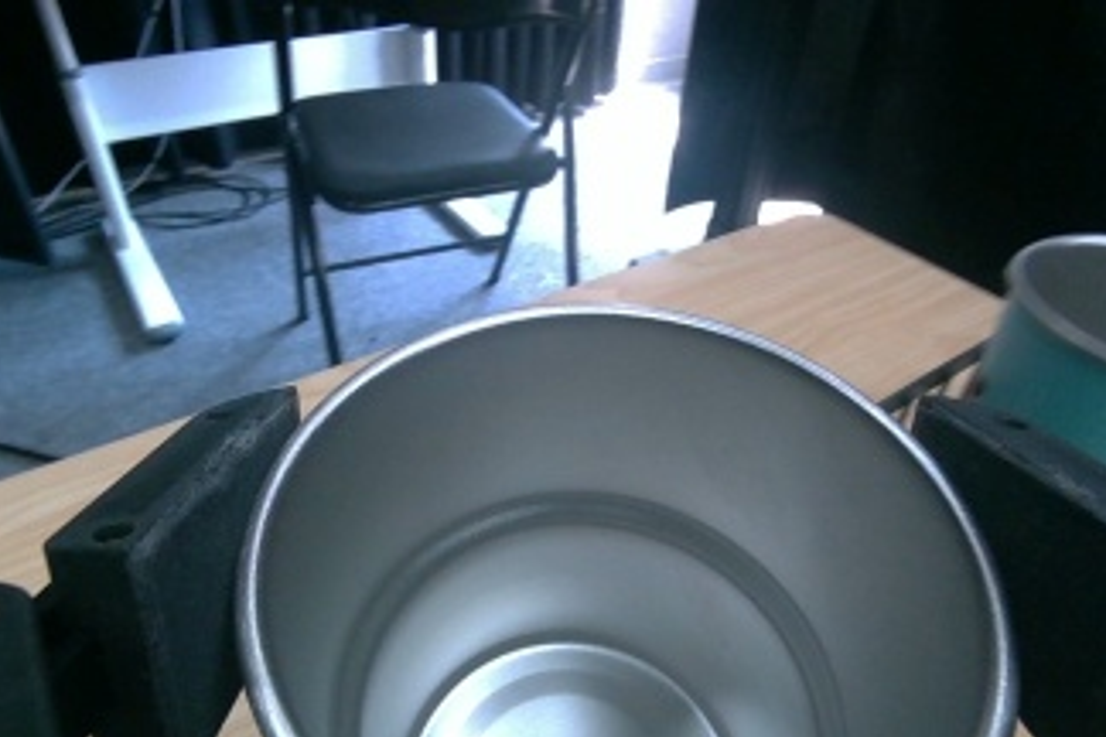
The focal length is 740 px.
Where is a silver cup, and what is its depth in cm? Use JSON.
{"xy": [629, 564], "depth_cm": 11.4}
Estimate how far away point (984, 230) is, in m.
1.268
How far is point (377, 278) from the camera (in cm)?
159.2
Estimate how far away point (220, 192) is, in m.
1.893
